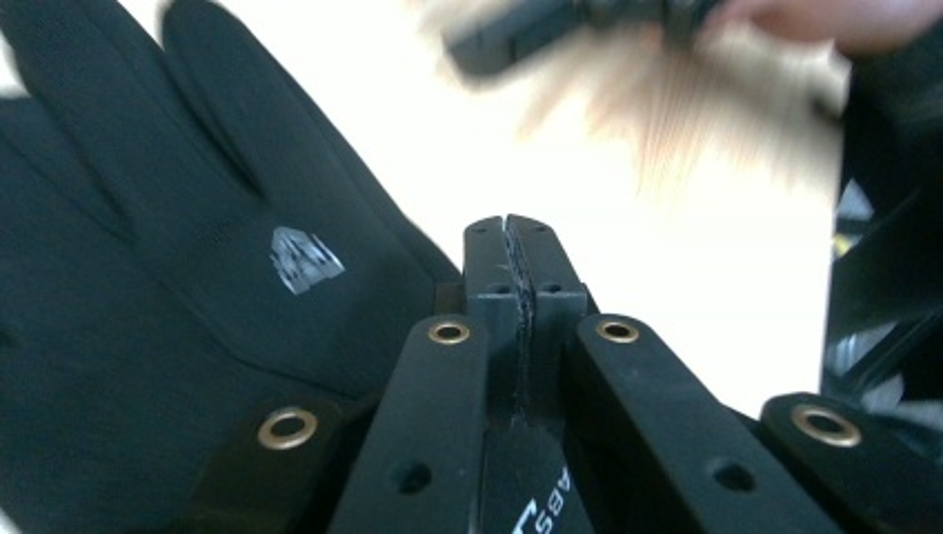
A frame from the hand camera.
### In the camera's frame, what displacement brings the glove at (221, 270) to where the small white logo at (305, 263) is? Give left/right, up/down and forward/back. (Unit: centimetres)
right: 2.0 centimetres; up: 0.2 centimetres; forward: 0.9 centimetres

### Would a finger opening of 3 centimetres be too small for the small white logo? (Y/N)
N

